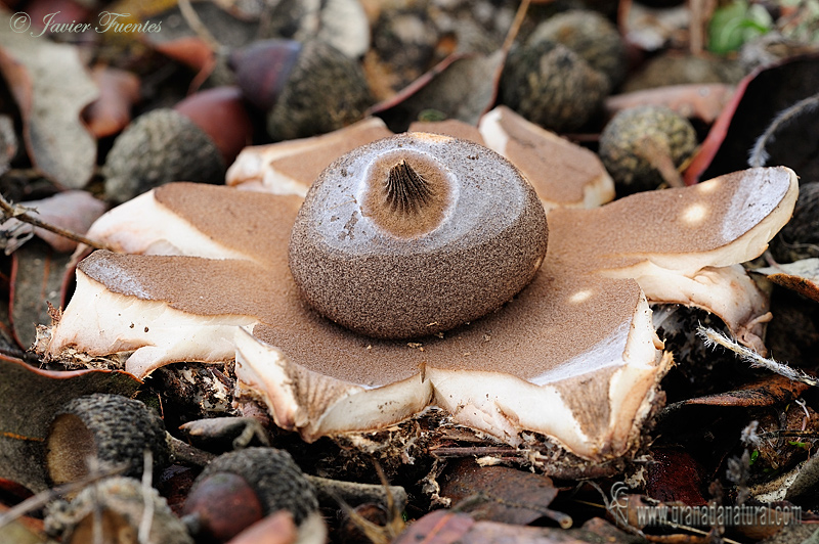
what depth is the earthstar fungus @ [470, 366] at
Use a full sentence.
The depth at the earthstar fungus @ [470, 366] is 4.9 inches.

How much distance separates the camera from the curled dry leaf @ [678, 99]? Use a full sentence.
Looking through the camera, the curled dry leaf @ [678, 99] is about 7.3 inches away.

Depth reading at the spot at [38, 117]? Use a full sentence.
The photo places the spot at [38, 117] at a depth of 7.5 inches.

